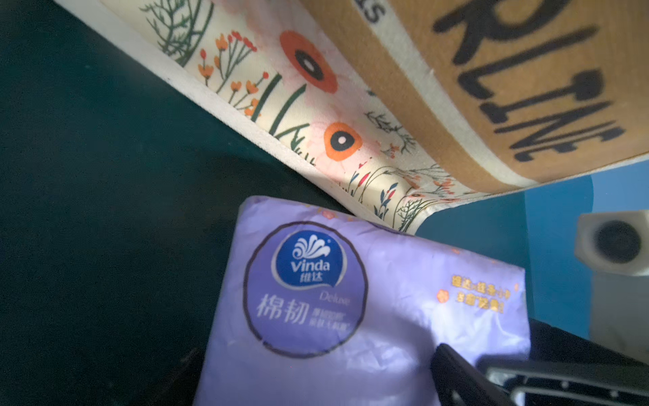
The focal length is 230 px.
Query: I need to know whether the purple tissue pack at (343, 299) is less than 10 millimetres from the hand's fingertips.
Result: No
